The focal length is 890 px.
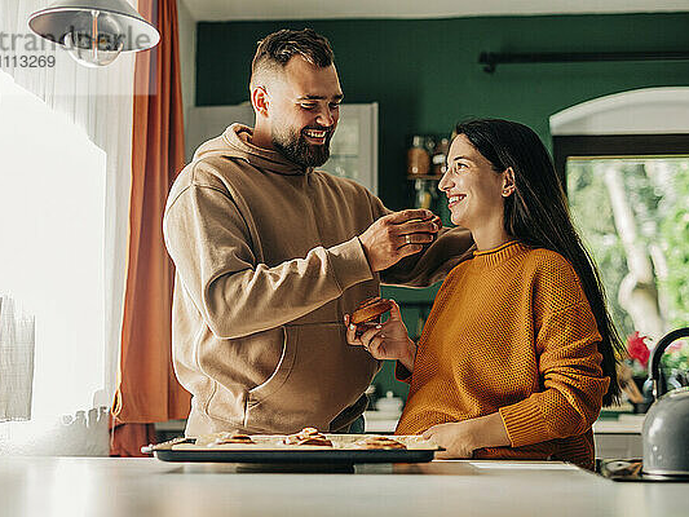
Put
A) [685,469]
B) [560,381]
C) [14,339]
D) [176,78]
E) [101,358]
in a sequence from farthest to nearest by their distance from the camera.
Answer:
1. [176,78]
2. [101,358]
3. [14,339]
4. [560,381]
5. [685,469]

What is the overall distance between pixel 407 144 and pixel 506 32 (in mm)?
741

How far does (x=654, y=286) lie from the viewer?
440 cm

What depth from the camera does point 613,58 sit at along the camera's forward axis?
4.25 m

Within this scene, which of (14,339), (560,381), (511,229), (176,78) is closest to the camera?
(560,381)

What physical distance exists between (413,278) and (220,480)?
1.11 meters

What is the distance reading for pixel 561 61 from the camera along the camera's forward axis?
431 cm

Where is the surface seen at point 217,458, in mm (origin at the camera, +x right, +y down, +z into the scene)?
(-164, 259, 1155)

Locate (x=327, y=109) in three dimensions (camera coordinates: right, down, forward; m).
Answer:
(-0.04, -0.34, 2.04)

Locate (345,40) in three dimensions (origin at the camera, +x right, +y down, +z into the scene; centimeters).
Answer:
(1, -109, 445)

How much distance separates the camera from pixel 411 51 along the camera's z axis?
174 inches

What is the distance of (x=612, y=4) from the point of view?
14.0 feet

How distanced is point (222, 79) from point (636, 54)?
203 centimetres

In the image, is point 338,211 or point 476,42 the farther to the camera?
point 476,42

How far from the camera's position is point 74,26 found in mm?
2026

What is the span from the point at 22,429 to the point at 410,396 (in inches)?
43.5

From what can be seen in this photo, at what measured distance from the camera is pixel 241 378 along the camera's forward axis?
5.88 ft

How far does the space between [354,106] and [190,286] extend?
258 cm

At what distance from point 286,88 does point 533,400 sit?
2.98 ft

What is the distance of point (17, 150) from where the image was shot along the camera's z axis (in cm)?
220

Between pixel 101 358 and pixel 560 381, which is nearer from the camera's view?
pixel 560 381

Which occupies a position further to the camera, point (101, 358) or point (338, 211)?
point (101, 358)

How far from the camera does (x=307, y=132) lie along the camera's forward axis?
6.53 ft
